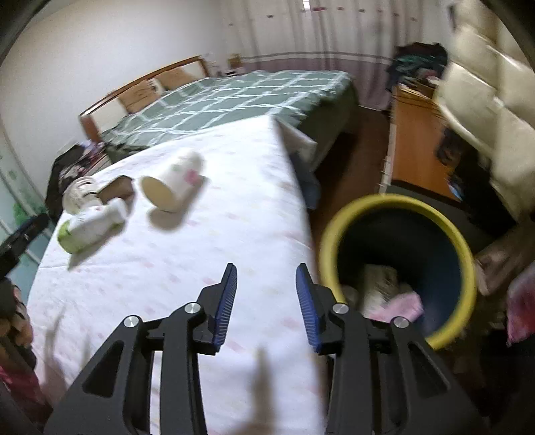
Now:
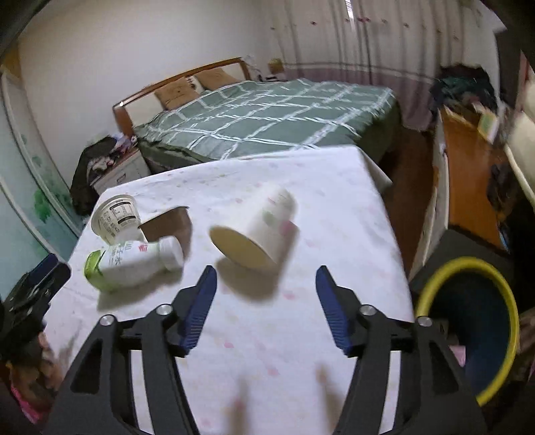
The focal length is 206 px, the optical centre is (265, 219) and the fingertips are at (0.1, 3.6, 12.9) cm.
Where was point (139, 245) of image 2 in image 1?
[96, 207]
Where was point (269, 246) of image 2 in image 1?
[177, 188]
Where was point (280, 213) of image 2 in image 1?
[185, 165]
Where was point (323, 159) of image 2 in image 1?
[238, 128]
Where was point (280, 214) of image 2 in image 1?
[186, 165]
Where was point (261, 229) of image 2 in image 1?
[171, 176]
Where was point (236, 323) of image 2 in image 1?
[155, 249]
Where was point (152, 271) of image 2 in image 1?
[105, 227]
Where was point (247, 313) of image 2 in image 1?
[162, 240]
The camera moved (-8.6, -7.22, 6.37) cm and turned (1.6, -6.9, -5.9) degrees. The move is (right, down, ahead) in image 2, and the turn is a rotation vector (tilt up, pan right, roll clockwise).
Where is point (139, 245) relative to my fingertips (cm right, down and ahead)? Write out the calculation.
Match in image 1: (96, 207)
Lens distortion: too large to triangulate
Depth ~ 22.5 cm
Right of the camera ~ -16.0 cm
Down from the camera ~ 3.3 cm
Offset = (right, down, depth) - fingertips = (-16.0, 3.3, 22.5) - (0.1, 3.6, 12.9) = (-16.1, -0.3, 9.6) cm
Between the fingers? no
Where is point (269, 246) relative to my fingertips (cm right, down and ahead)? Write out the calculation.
Match in image 1: (177, 188)
Lens distortion: too large to triangulate
Depth ~ 19.1 cm
Right of the camera = (x - centre x) * depth / focal length = (269 - 265) * 19.1 / 206 = 0.4 cm
Down from the camera = (y - centre y) * depth / focal length = (246 - 219) * 19.1 / 206 = 2.5 cm
Offset = (right, down, depth) - fingertips = (0.4, 2.5, 19.1) - (0.1, 3.6, 12.9) = (0.3, -1.1, 6.2) cm
Between the fingers? no
